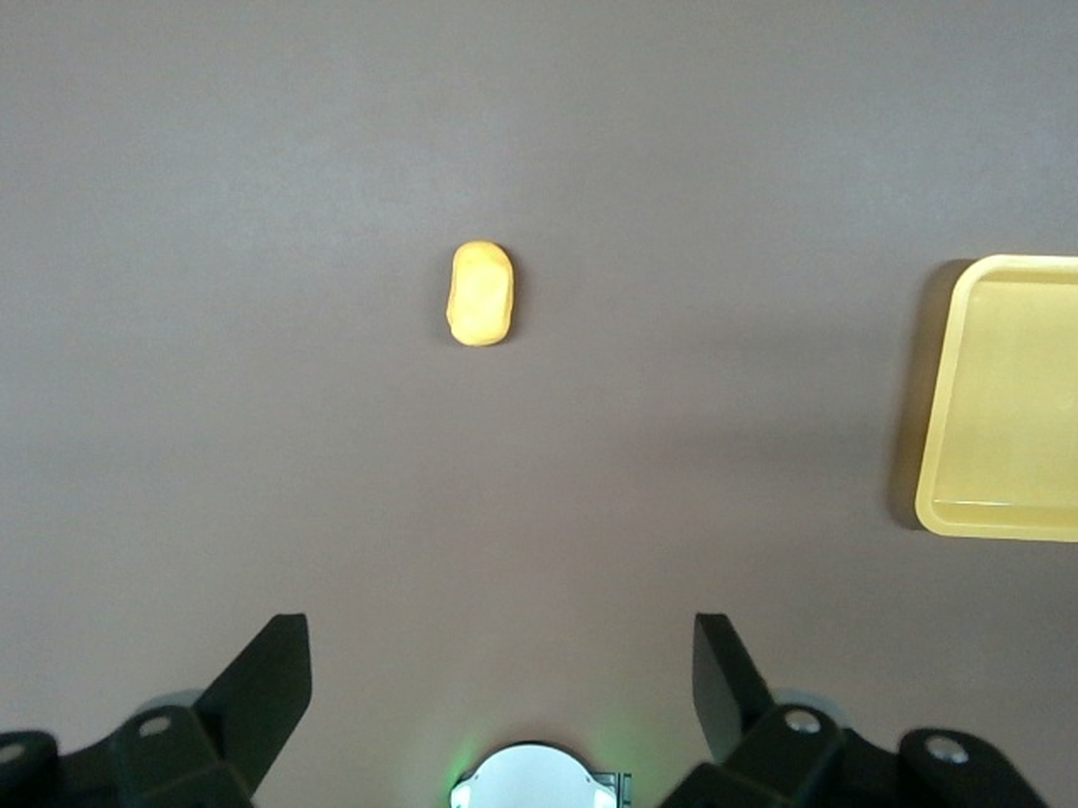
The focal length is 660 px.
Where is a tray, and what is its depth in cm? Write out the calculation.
Position in the image: (1011, 396)
Opposite edges: (996, 256), (996, 537)
Apparent size = 537 - 256 = 281 px
True size ≈ 26.4 cm
Depth = focal length × true size / apparent size = 660 × 26.4 / 281 = 62.0 cm
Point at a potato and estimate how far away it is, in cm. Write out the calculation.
Position in the image: (480, 295)
Opposite edges: (480, 241), (480, 345)
Apparent size = 345 - 241 = 104 px
True size ≈ 9.1 cm
Depth = focal length × true size / apparent size = 660 × 9.1 / 104 = 57.8 cm
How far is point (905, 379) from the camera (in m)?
0.606
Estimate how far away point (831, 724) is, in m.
0.104
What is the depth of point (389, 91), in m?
0.573
